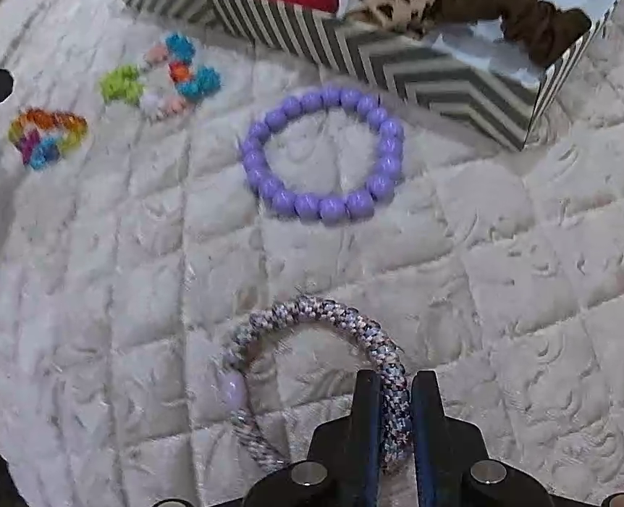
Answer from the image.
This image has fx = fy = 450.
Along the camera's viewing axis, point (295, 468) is 3 in out.
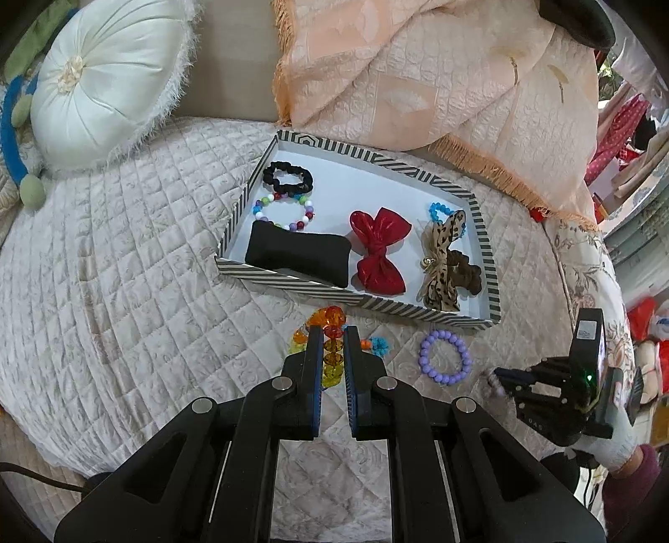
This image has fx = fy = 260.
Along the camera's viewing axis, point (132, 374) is 7 in out.
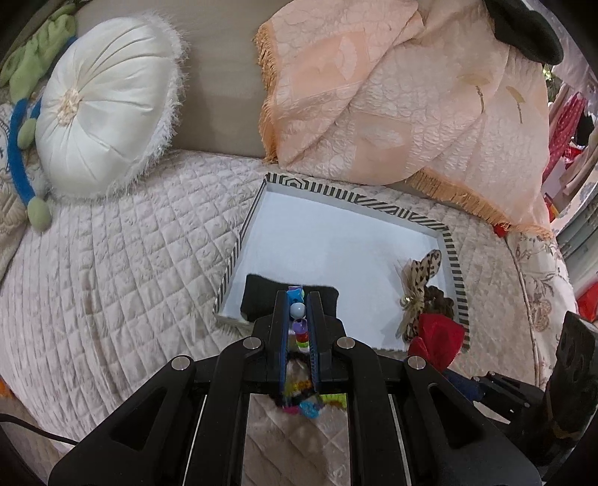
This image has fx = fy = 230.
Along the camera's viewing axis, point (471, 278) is 13 in out.
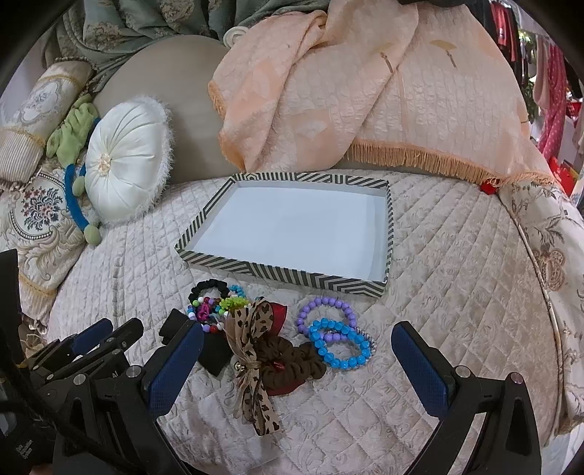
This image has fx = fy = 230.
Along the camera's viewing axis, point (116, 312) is 12 in out.
